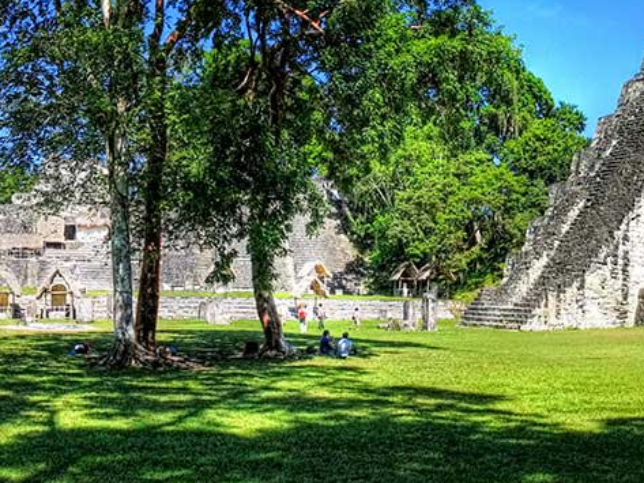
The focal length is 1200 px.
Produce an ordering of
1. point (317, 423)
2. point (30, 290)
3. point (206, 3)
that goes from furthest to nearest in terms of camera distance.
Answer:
point (30, 290), point (206, 3), point (317, 423)

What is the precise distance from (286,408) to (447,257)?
36.7m

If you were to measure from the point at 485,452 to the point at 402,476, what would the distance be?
1309mm

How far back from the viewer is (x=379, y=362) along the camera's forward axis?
1955 cm

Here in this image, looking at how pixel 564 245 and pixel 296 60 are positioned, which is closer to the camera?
pixel 296 60

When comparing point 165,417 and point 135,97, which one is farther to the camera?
point 135,97

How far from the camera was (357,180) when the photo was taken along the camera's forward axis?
20.9 meters

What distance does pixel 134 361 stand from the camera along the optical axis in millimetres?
17115

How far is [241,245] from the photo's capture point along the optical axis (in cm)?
5288

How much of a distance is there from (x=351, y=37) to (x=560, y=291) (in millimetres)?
18154

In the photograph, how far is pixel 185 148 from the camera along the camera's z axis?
53.5ft

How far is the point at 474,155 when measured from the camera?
164 ft

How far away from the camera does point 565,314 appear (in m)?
34.6

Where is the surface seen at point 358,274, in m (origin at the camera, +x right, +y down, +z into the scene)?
(1.54, 1.48, 57.19)

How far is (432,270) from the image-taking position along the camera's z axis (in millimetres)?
48773

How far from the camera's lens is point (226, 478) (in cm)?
793

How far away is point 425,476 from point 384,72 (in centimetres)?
1113

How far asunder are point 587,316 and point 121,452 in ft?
91.2

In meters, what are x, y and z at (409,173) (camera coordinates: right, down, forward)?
(3.29, -2.75, 48.01)

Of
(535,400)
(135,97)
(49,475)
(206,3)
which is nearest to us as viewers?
(49,475)

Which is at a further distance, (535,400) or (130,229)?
(130,229)

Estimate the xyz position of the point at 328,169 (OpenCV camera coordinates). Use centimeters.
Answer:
(6, -129, 2112)

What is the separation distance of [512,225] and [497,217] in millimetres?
671
